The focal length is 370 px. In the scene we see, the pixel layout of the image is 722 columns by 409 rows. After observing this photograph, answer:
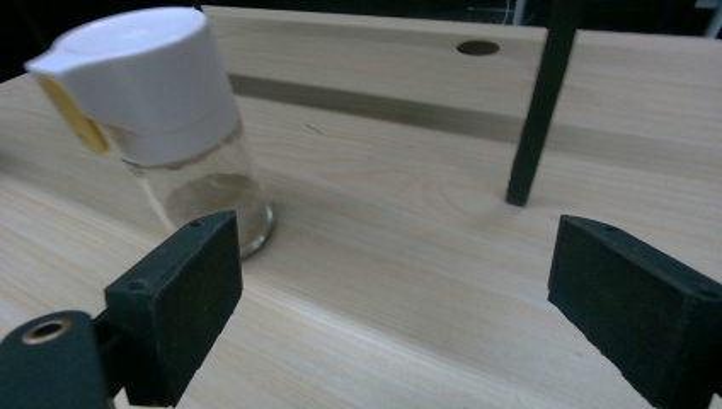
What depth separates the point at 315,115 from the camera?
13.75 inches

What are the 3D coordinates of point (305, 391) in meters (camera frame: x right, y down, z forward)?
(-0.024, 0.084, 0.166)

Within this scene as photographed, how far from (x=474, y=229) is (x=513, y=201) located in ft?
0.121

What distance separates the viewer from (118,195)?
284mm

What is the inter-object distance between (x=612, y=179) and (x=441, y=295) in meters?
0.155

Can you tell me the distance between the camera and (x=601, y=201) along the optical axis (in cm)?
23.6

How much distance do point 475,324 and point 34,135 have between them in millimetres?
442

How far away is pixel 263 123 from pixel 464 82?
0.671ft

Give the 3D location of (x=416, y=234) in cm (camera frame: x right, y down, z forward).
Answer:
(3.5, 1.8, 22.9)

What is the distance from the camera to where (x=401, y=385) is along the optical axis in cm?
16.3

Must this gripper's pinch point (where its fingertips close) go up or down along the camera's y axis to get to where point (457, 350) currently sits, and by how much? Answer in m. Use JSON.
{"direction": "down", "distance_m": 0.060}

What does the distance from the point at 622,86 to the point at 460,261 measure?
275mm

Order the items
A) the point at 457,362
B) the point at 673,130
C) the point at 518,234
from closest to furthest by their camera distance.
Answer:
the point at 457,362 → the point at 518,234 → the point at 673,130

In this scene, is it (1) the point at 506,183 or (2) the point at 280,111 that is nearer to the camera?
(1) the point at 506,183

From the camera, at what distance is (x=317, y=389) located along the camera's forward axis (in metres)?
0.166

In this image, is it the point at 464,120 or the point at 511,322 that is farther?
the point at 464,120

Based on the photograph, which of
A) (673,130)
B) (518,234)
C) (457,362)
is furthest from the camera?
(673,130)

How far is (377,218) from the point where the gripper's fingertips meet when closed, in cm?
12.8

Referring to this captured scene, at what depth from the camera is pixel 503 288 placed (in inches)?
7.68

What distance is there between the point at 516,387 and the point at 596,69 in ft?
1.170

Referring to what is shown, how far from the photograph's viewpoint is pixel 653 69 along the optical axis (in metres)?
0.369

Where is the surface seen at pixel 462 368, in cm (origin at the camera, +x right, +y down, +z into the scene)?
(4.6, 7.4, 16.7)

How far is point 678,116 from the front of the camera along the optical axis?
0.301 m

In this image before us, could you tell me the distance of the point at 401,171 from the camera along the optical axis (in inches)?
10.85

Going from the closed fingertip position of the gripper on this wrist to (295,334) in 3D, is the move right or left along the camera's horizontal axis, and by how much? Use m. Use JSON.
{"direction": "left", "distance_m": 0.042}

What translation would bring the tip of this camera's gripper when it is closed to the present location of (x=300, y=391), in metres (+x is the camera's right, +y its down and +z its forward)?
(-0.036, 0.076, 0.054)
